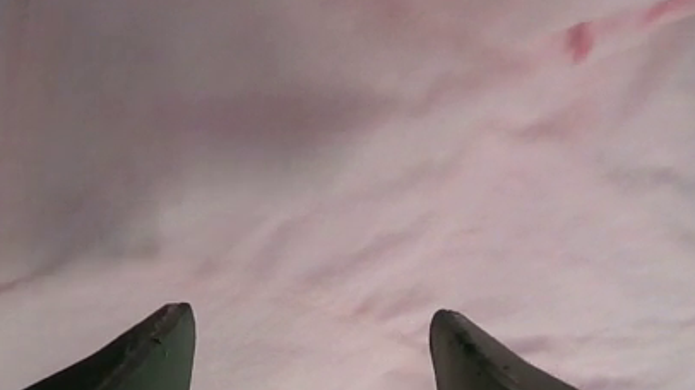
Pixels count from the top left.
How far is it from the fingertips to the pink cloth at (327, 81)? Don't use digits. six centimetres
